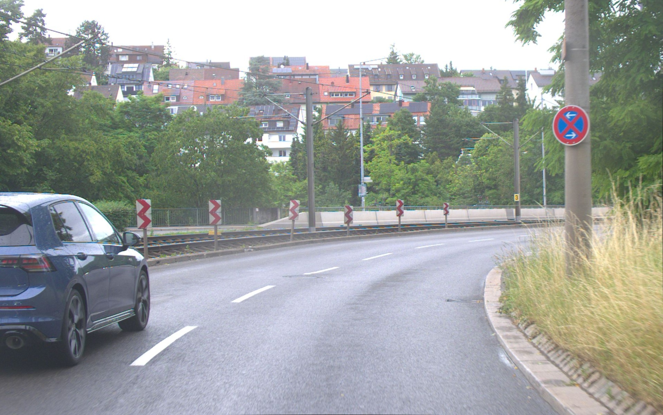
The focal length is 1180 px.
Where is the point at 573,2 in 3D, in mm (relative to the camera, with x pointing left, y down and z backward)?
(-4947, -4030, -23952)

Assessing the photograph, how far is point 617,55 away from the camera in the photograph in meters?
25.9

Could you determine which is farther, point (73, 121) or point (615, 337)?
point (73, 121)

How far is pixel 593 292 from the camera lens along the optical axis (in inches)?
432

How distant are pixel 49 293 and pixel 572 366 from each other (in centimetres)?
415

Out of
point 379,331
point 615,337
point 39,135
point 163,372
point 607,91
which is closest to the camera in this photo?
point 615,337

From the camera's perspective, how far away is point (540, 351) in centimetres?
1077

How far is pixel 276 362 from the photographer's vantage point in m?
10.2

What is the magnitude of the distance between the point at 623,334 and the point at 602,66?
17645mm

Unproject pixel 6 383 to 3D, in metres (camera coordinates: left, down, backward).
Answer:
(2.44, 1.35, -8.96)

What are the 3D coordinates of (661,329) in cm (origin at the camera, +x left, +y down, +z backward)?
(-208, 78, -740)

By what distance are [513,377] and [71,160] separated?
2029 inches

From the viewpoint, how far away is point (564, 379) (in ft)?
29.6

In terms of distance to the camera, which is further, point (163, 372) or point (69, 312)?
point (163, 372)

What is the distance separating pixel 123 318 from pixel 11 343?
270cm

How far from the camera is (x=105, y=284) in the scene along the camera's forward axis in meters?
10.7

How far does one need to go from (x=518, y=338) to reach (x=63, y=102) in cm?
5152

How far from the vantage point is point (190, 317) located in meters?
14.0

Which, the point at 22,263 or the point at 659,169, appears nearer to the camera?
the point at 22,263

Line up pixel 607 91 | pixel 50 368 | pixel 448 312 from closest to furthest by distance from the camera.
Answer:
pixel 50 368 < pixel 448 312 < pixel 607 91

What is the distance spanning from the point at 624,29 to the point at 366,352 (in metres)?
20.5

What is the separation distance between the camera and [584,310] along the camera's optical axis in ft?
32.5

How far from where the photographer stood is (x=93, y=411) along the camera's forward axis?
26.1 feet
